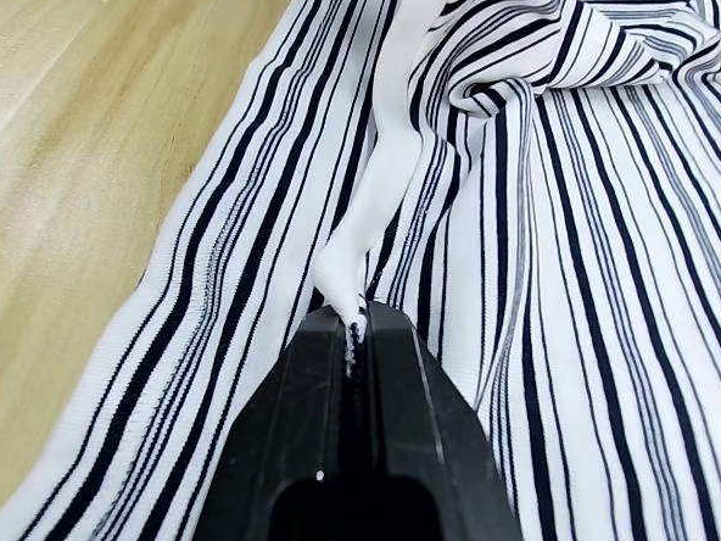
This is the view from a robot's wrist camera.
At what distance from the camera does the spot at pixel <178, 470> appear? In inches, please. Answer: 3.1
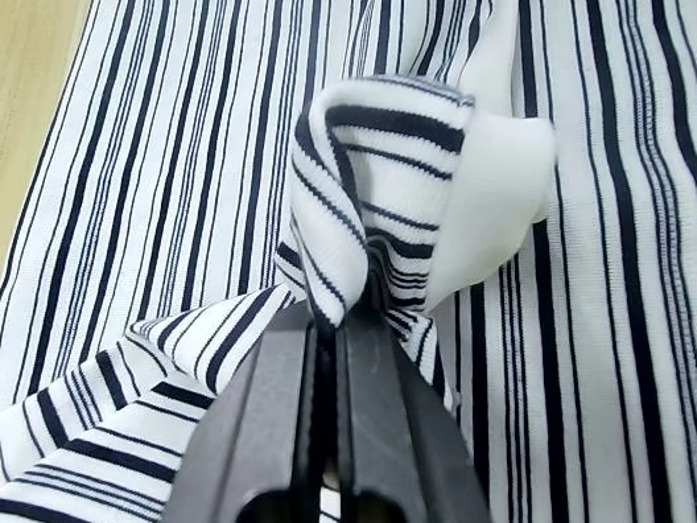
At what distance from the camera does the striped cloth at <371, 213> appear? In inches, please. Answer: 3.2
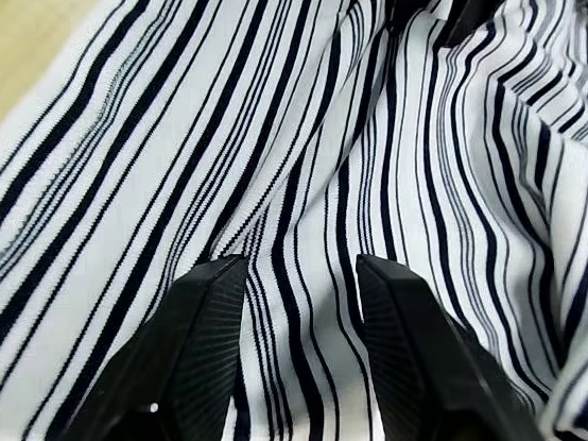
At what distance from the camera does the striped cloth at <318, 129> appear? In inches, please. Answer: 5.5
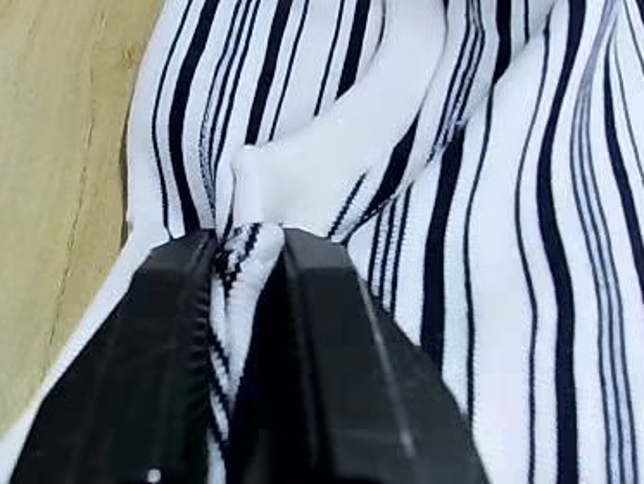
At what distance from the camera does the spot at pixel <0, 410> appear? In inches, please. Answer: 3.2
